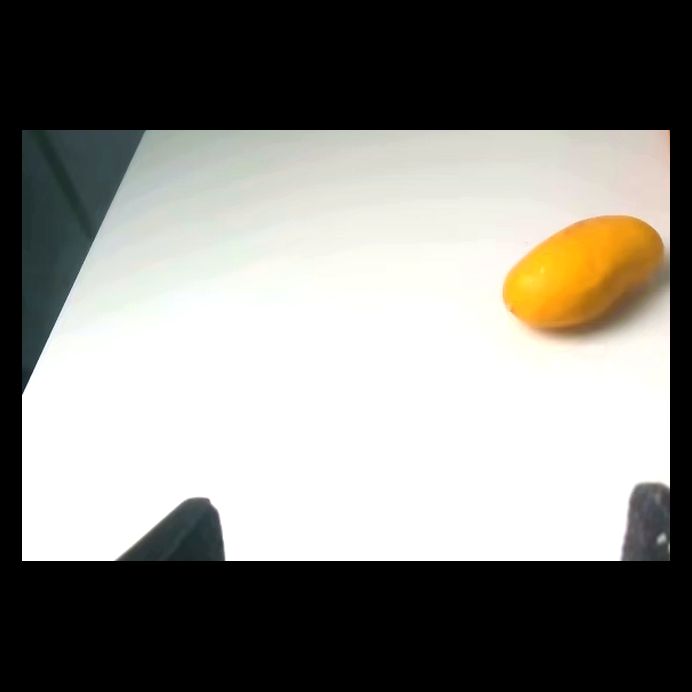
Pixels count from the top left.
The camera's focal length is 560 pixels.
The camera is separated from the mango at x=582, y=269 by 396 millimetres.
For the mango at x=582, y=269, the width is 68 millimetres.
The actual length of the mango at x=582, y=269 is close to 121 millimetres.
